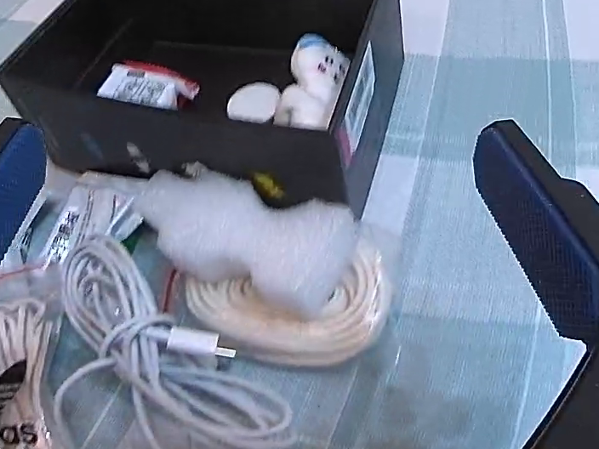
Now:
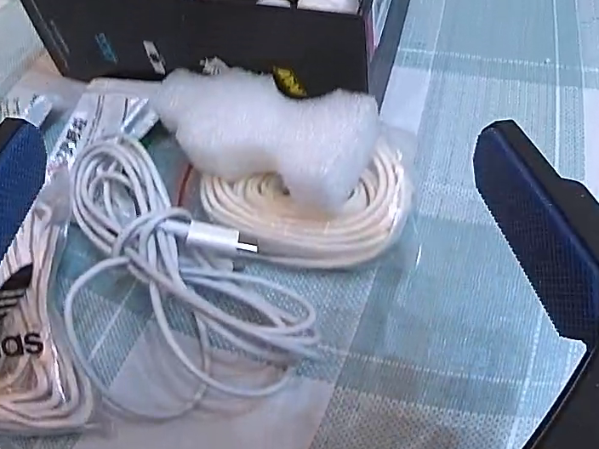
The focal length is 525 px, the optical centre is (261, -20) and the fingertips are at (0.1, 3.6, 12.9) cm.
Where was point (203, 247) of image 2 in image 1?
[184, 352]
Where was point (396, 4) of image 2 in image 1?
[379, 97]
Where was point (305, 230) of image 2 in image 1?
[287, 331]
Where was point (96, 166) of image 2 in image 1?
[85, 265]
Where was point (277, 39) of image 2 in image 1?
[251, 150]
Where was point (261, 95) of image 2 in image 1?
[240, 202]
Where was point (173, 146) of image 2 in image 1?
[156, 248]
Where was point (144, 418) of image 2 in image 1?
out of view
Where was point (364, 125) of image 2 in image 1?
[337, 237]
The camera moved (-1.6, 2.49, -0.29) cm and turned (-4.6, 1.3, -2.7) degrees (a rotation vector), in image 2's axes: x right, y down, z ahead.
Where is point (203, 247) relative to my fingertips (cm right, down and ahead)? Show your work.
In image 1: (184, 352)
Lens distortion: too large to triangulate
Depth ≈ 15.4 cm
Right of the camera ≈ -1.9 cm
Down from the camera ≈ 8.7 cm
Offset = (right, down, depth) - fingertips = (-1.9, 8.7, 15.4) - (0.1, 3.6, 12.9) = (-2.0, 5.1, 2.5) cm
Is that point where the fingertips would close? no
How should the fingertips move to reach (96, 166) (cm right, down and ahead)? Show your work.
In image 1: (85, 265)
Lens distortion: too large to triangulate
Depth ≈ 19.0 cm
Right of the camera ≈ -6.5 cm
Down from the camera ≈ 7.3 cm
Offset = (right, down, depth) - fingertips = (-6.5, 7.3, 19.0) - (0.1, 3.6, 12.9) = (-6.6, 3.7, 6.1) cm
Is that point where the fingertips would close? no
